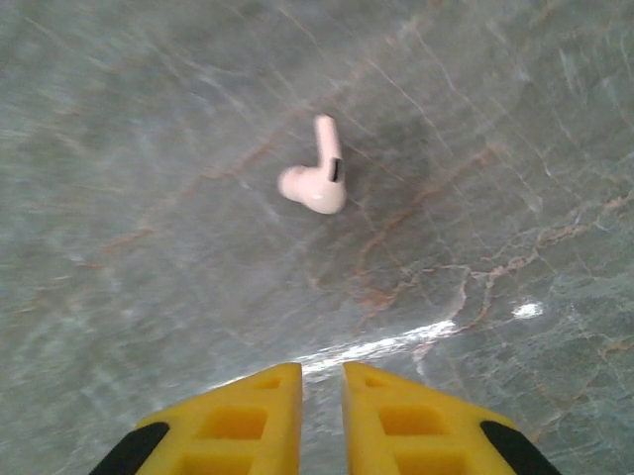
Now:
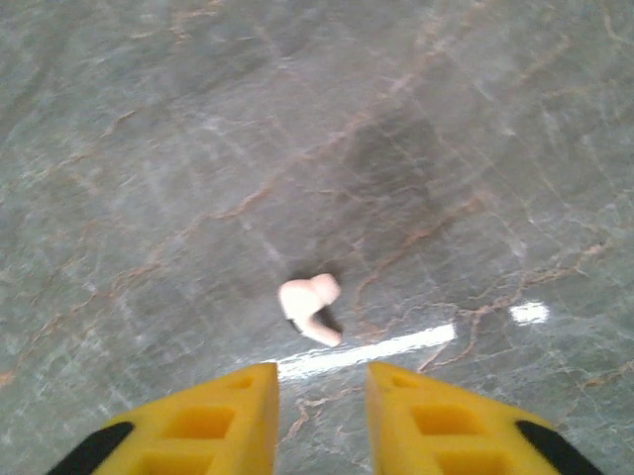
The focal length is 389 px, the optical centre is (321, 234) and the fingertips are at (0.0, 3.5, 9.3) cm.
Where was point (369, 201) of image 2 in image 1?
[376, 155]
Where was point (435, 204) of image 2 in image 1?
[445, 157]
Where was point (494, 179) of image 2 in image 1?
[509, 128]
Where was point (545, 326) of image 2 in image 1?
[563, 287]
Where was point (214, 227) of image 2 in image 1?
[209, 187]
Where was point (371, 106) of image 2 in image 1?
[378, 52]
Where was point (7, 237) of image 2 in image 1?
out of view
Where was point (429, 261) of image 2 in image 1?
[439, 219]
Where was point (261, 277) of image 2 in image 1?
[259, 241]
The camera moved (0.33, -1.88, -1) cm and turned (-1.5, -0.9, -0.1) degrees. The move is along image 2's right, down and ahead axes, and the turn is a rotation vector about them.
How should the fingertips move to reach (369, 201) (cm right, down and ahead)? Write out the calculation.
Same point in image 1: (376, 155)
Lens distortion: small
With the camera's turn undone = (376, 155) rotated by (1.5, 0.9, 0.1) degrees = (383, 144)
Shift in y = 144 - 201 = -57 px
Pixels from centre = 144 - 234 = -90 px
Depth = (focal length * move down - pixels from centre * move ahead) / shift = (389 * (-1.88) - (-90) * (-1)) / (-57) = (-731.32 - 90) / (-57) = -821.32 / (-57) = 14.4 cm
Right of the camera = (x - centre x) * depth / focal length = (369 - 321) * 14.4 / 389 = 1.8 cm
Down from the camera = (y - centre y) * depth / focal length = (201 - 234) * 14.4 / 389 = -1.2 cm
Offset = (right, down, depth) - fingertips = (1.8, -1.2, 14.4) - (0.0, 3.5, 9.3) = (1.8, -4.7, 5.1) cm
Would closing now pinch that exact spot? no
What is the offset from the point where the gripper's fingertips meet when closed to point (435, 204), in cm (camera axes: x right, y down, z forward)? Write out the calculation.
Same point in image 1: (445, 157)
Lens distortion: small
With the camera's turn undone = (445, 157) rotated by (1.5, 0.9, 0.1) degrees = (453, 146)
Shift in y = 146 - 204 = -58 px
Pixels from centre = 146 - 234 = -88 px
Depth = (focal length * move down - pixels from centre * move ahead) / shift = (389 * (-1.88) - (-88) * (-1)) / (-58) = (-731.32 - 88) / (-58) = -819.32 / (-58) = 14.1 cm
Right of the camera = (x - centre x) * depth / focal length = (435 - 321) * 14.1 / 389 = 4.1 cm
Down from the camera = (y - centre y) * depth / focal length = (204 - 234) * 14.1 / 389 = -1.1 cm
Offset = (right, down, depth) - fingertips = (4.1, -1.1, 14.1) - (0.0, 3.5, 9.3) = (4.1, -4.6, 4.8) cm
Would closing now pinch that exact spot? no
